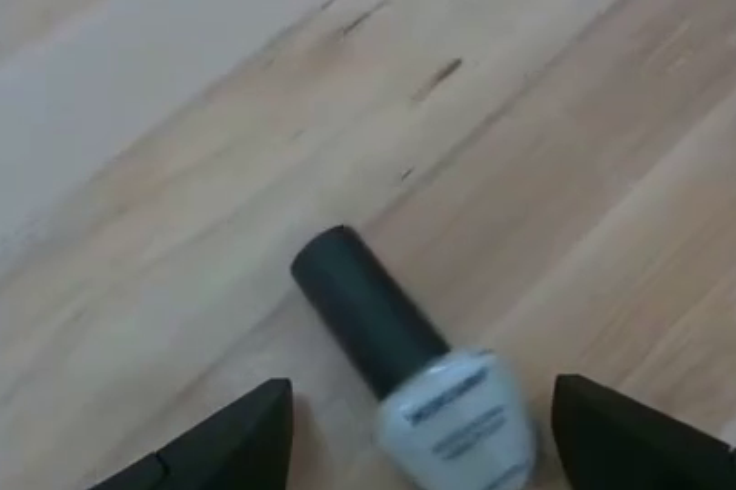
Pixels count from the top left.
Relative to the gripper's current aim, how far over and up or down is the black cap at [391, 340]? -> You'd go 0.007 m left and 0.010 m up.
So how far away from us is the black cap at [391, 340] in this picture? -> 0.107 m or so.
